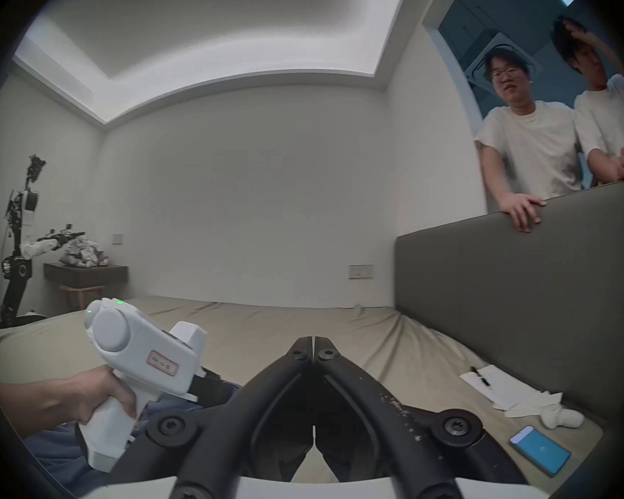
In camera coordinates, the spot at pixel (330, 210) has a depth of 1.42m.
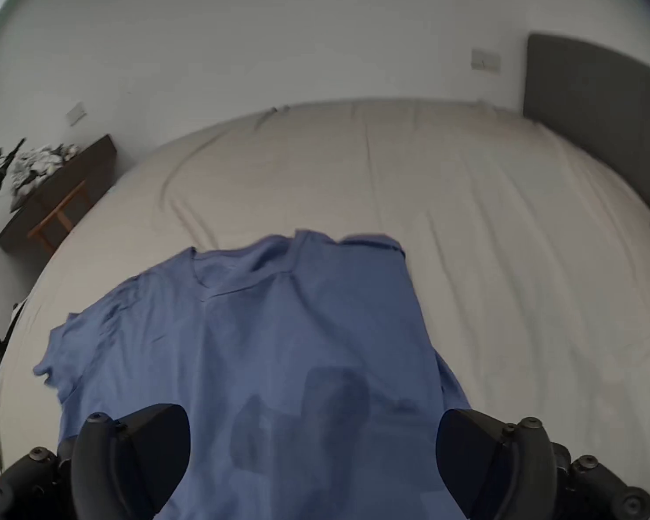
In camera coordinates, the spot at pixel (497, 187) has a depth of 0.35m.
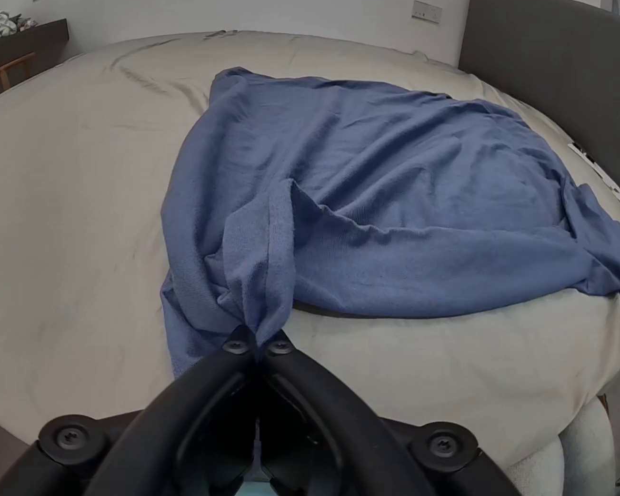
In camera coordinates, the spot at pixel (247, 359) has a depth of 0.08m.
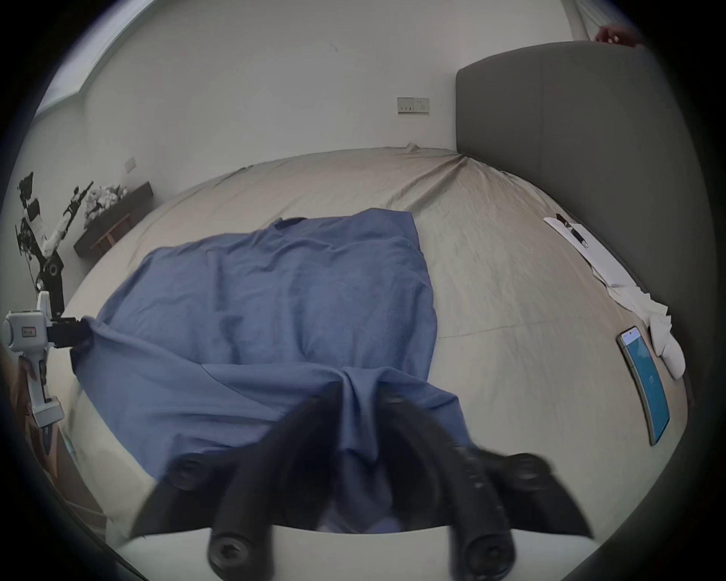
In camera coordinates, the spot at pixel (207, 379) has a depth of 0.13m.
